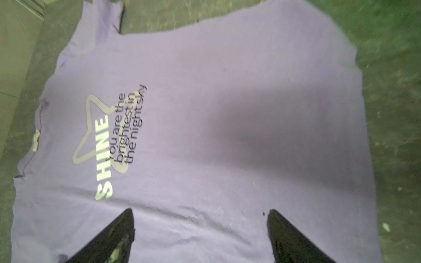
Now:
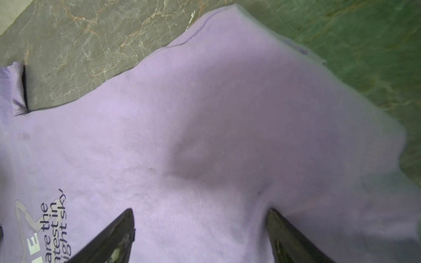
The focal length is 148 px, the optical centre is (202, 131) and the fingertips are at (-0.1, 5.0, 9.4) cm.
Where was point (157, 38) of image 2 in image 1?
[242, 3]
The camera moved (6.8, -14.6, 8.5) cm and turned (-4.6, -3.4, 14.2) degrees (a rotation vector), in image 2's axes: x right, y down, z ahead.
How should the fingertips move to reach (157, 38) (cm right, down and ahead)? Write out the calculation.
In image 1: (242, 3)
Lens distortion: small, but non-square pixels can throw off triangulation
Depth ≈ 13.4 cm
Right of the camera ≈ -4.1 cm
Down from the camera ≈ -7.9 cm
From the fingertips = (right, down, depth) - fingertips = (-4.1, -7.9, 13.4) - (-0.1, 5.0, 9.4) = (-4.0, -12.9, 4.0) cm
Is that point where the fingertips would close? no
